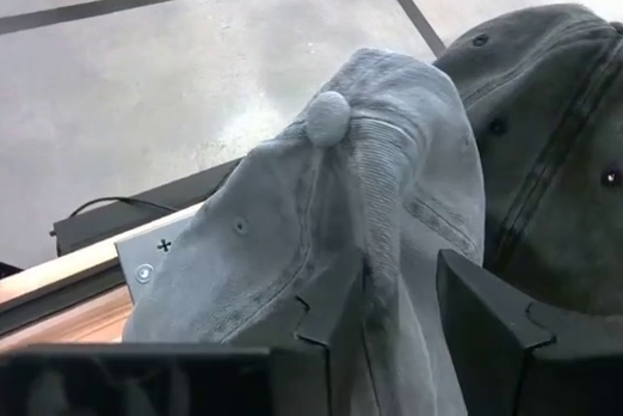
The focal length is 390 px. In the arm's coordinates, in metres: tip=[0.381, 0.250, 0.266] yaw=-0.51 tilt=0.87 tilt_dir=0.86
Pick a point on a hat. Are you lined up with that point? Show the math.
Hat: pixel (602, 230)
Where the gripper would land if lowered vertically: (399, 271)
Gap right in the picture ≈ 0.122 m
Gap up in the picture ≈ 0.046 m
Picture right, in the arm's axes = (cos(yaw), sin(yaw)) = (cos(-0.51), sin(-0.51)) = (0.873, -0.488)
Picture up, in the arm's axes = (-sin(yaw), cos(yaw)) = (0.488, 0.873)
Move = gap right × picture right + gap up × picture up = 0.122 × (0.873, -0.488) + 0.046 × (0.488, 0.873) = (0.129, -0.019) m
Goal = tip + move = (0.381, 0.250) + (0.129, -0.019) = (0.510, 0.231) m
Length of the move = √(0.129² + (-0.019)²) = 0.130 m
Lined up (within 0.02 m)? 0.130 ≥ 0.02, so no
